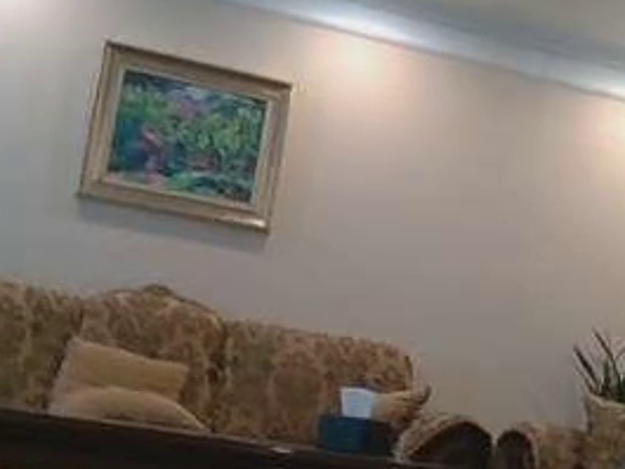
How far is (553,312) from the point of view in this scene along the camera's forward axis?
13.528 ft

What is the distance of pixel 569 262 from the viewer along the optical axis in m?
4.186

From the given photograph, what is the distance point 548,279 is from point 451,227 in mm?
511

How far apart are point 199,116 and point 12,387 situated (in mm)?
1367

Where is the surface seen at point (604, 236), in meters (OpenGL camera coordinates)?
(1.358, -0.015, -4.251)

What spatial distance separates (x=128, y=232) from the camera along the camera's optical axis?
3796 millimetres

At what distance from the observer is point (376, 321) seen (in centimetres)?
394.0

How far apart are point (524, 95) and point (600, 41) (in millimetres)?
456

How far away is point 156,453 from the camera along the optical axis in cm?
159.3

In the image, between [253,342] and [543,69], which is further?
[543,69]

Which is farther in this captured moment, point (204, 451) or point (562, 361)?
point (562, 361)

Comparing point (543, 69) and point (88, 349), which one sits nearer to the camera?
point (88, 349)

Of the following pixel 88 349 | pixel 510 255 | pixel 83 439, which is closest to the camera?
pixel 83 439

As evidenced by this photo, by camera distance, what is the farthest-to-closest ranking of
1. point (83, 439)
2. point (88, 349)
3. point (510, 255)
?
point (510, 255) → point (88, 349) → point (83, 439)

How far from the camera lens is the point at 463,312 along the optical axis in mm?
4030

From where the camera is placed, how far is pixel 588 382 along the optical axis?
3.930 meters

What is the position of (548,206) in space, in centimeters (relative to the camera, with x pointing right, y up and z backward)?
(108.0, 12.3, -421.6)

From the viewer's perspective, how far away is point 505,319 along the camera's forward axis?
406.9cm

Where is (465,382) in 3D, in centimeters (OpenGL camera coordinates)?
(67.2, -65.2, -397.1)

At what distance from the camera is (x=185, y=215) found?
12.652 feet

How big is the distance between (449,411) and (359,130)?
127.6cm

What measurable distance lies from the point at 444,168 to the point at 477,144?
199 mm

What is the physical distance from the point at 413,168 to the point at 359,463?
8.421ft
